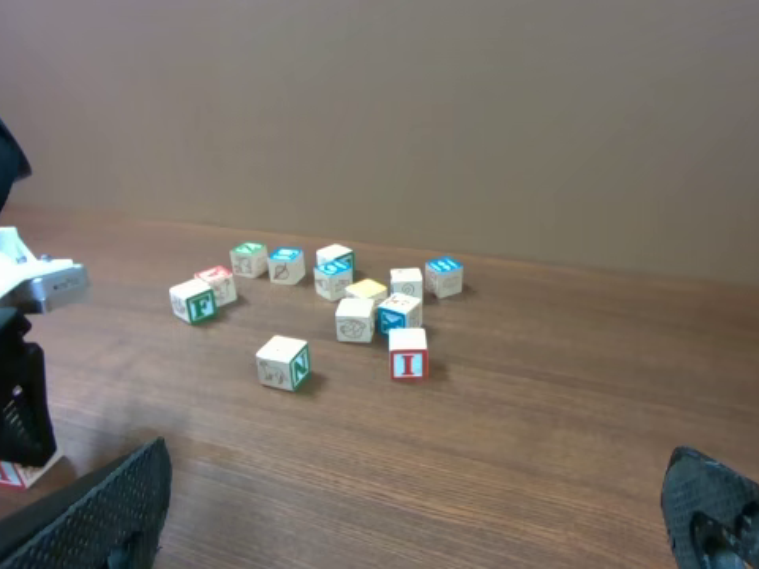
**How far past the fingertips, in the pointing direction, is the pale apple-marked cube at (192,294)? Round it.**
37 cm

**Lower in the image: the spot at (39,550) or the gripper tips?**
The spot at (39,550)

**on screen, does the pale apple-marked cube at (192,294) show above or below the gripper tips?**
Above

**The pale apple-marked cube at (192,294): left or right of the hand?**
Left

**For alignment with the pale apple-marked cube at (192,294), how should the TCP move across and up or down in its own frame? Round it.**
Left: 22 cm and down: 14 cm

